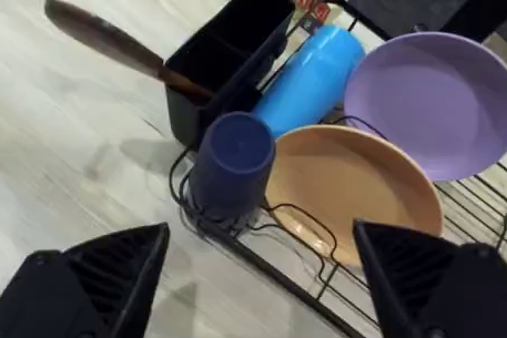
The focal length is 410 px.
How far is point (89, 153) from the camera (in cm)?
43.5
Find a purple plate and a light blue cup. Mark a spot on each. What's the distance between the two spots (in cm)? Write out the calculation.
Purple plate: pixel (434, 92), depth: about 42.5 cm
Light blue cup: pixel (306, 90), depth: about 42.1 cm
Difference in the image plane: about 13.4 cm
Depth difference = 42.5 - 42.1 = 0.4 cm
Distance = sqrt(difference in the image plane^2 + depth difference^2) = sqrt(13.4^2 + 0.4^2) = 13.4 cm
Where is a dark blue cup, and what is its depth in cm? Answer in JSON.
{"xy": [236, 150], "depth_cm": 30.2}
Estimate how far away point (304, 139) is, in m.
0.362
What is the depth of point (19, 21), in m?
0.462
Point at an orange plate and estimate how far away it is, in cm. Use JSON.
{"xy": [343, 175], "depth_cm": 38.0}
